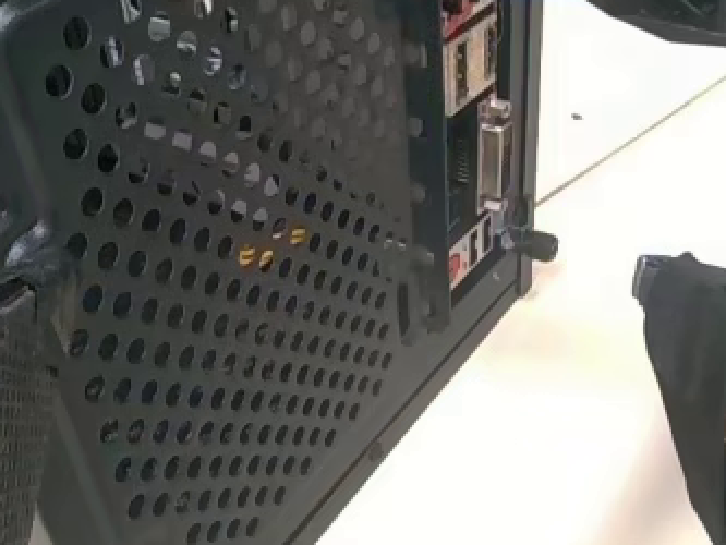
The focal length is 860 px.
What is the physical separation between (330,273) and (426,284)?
53mm

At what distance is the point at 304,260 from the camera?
190 millimetres

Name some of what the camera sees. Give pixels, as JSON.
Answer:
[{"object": "mesh vent", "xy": [225, 166]}]

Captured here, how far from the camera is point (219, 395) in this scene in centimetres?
18.0

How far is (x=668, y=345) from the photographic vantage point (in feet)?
0.321

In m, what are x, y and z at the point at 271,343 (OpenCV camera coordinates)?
(-0.020, 0.015, 0.188)

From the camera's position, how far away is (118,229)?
14.1cm

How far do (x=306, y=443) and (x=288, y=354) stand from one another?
0.100 feet

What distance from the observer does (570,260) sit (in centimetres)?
33.0

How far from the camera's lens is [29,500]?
87mm

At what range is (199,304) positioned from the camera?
0.538 ft

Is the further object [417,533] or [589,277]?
[589,277]

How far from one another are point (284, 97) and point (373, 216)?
0.164ft

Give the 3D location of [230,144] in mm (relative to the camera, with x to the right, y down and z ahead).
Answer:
(-25, -24, 159)

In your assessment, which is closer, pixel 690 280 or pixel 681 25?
pixel 690 280

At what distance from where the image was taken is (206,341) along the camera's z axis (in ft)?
0.553

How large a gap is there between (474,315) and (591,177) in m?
0.119
